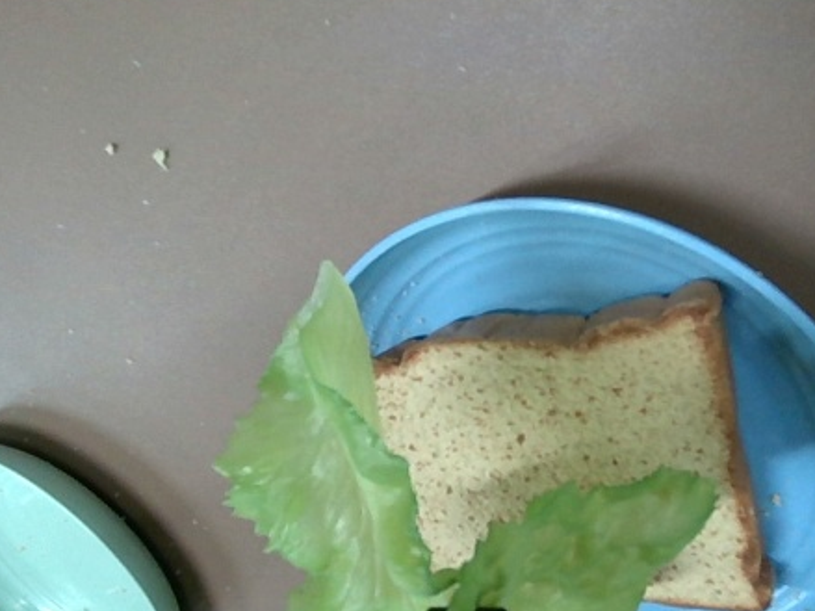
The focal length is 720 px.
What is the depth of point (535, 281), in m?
0.216
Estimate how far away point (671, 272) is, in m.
0.198
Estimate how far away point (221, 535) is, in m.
0.383
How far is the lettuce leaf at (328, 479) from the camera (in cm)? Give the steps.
Physical size ≈ 3.9 cm
Opposite edges: (232, 508), (399, 459)
Size in pixels = sqrt((399 - 232)^2 + (508 - 459)^2) = 174 px
Distance = focal length * physical size / size in pixels = 720 * 3.9 / 174 = 16.1 cm
